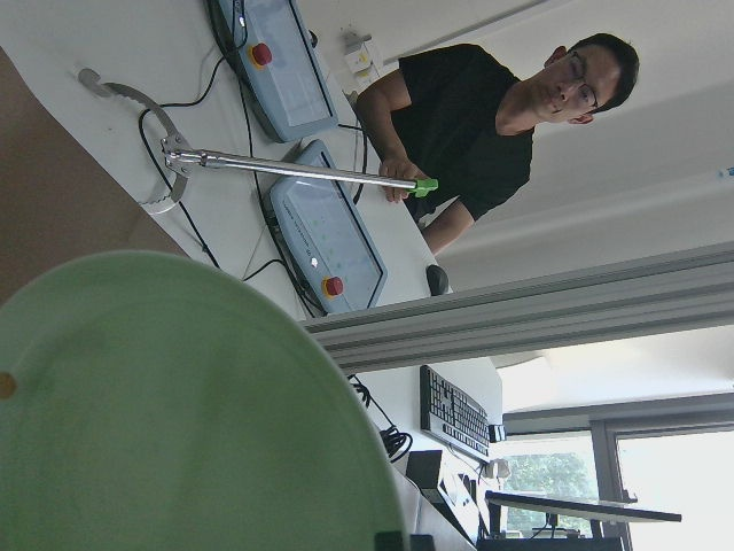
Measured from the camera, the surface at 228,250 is 69.0 centimetres away.
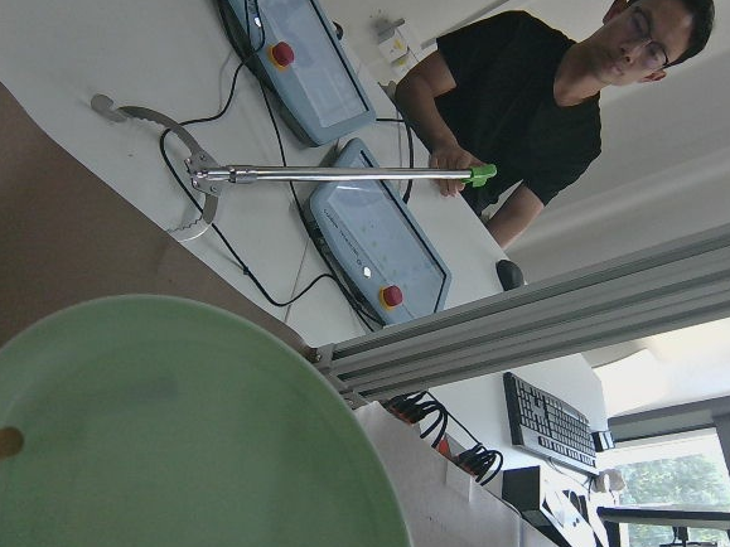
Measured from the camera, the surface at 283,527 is 21.3 centimetres away.
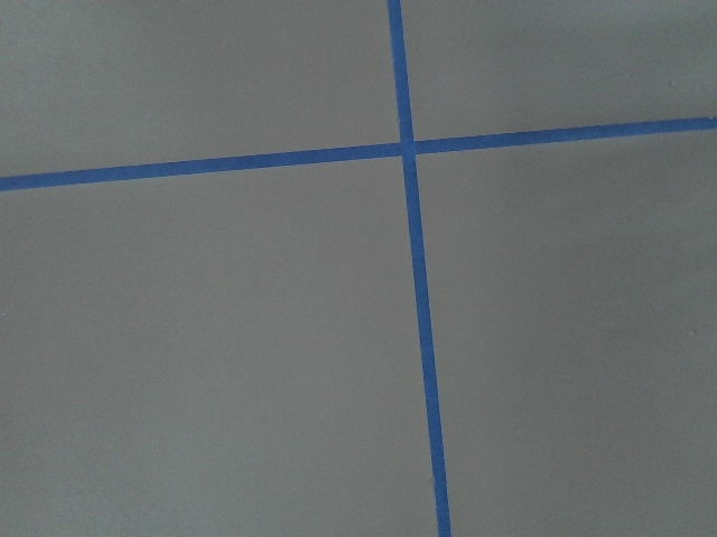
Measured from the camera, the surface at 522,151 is 39.4 centimetres away.
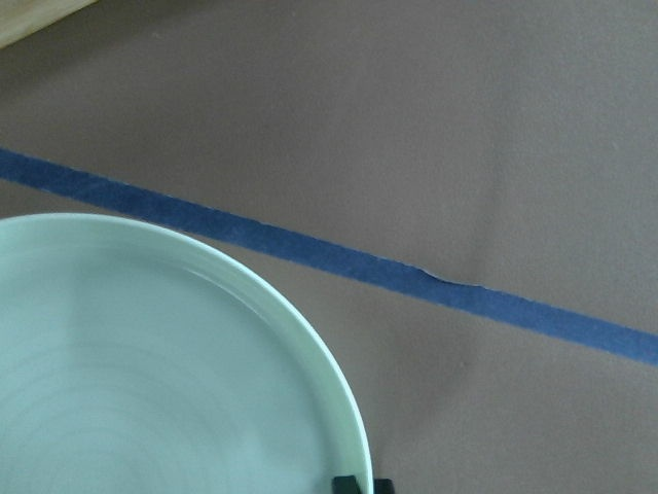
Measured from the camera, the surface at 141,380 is 16.4 centimetres away.
